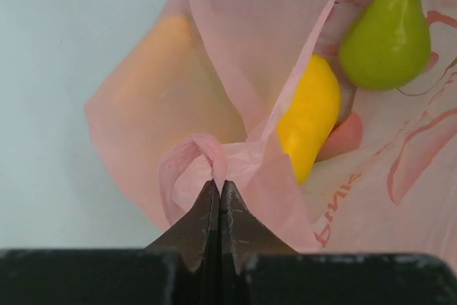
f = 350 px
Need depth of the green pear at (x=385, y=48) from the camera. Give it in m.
0.279m
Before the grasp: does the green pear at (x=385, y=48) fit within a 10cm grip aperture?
Yep
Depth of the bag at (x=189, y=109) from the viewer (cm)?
36.6cm
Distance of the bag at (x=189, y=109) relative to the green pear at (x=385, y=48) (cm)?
19.1cm
